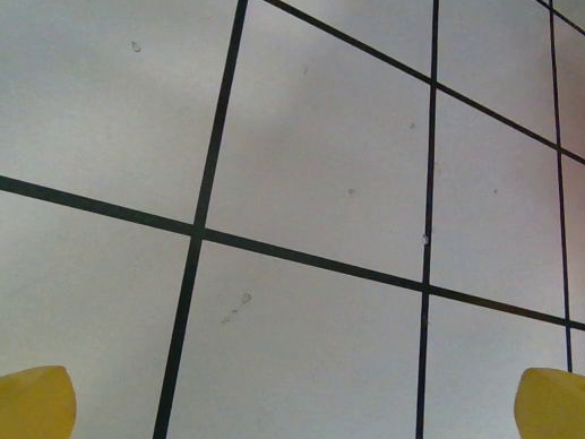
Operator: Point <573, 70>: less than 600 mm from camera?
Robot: yep
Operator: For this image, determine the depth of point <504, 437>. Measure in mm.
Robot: 192 mm, roughly.
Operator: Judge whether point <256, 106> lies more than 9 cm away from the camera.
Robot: yep
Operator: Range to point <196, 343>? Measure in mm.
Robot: About 137 mm from the camera.
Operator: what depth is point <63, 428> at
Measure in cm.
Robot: Around 9.1 cm.
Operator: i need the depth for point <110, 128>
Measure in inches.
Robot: Looks like 5.4 in.
